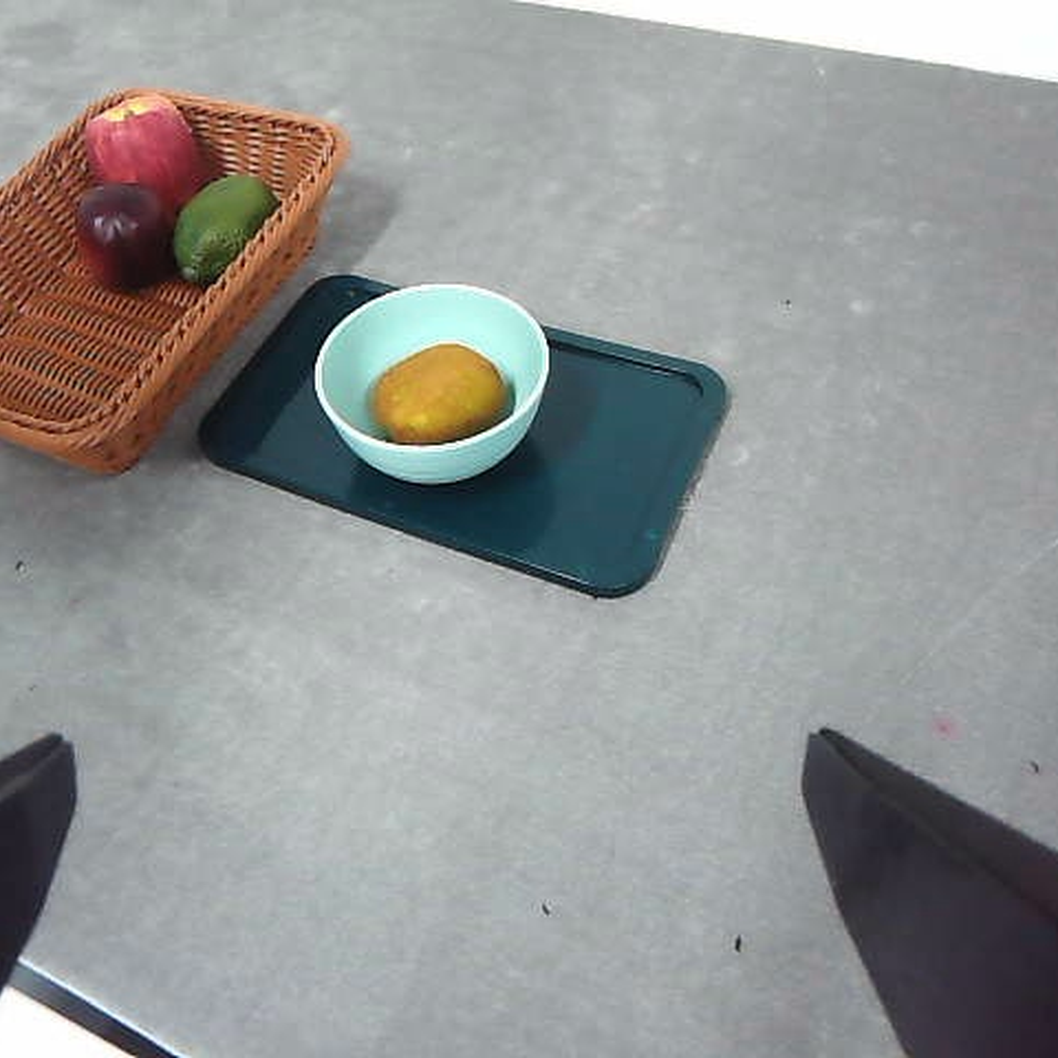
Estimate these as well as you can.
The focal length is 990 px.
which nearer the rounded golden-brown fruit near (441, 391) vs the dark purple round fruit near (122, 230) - The rounded golden-brown fruit.
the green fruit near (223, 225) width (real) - 4 cm.
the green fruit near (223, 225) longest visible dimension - 7 cm.
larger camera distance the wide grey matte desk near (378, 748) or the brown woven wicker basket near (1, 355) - The brown woven wicker basket.
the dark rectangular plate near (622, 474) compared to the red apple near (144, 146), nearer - The dark rectangular plate.
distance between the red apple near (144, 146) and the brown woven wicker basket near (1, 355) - 16 cm.
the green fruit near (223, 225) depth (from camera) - 59 cm.
